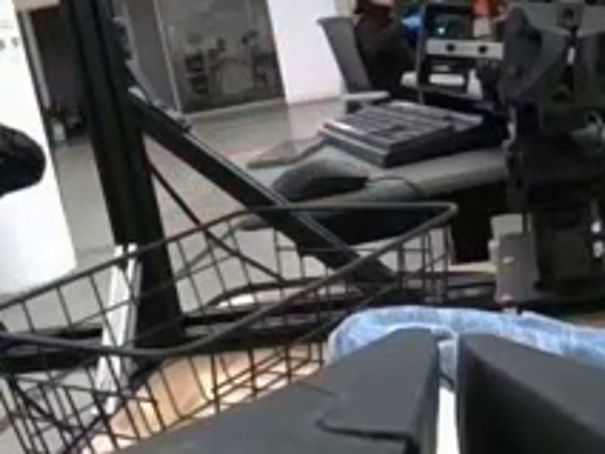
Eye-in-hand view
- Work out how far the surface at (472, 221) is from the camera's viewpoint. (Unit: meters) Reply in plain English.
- The depth is 1.084 m.
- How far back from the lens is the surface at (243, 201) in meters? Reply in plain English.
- The camera is 0.858 m from the surface at (243, 201).
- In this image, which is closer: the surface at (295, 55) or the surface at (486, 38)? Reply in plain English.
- The surface at (486, 38) is nearer the lens.
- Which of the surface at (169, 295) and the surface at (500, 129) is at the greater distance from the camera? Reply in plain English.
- Looks like the surface at (500, 129).
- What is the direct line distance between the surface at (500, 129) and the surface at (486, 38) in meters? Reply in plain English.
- Just about 0.614 m.
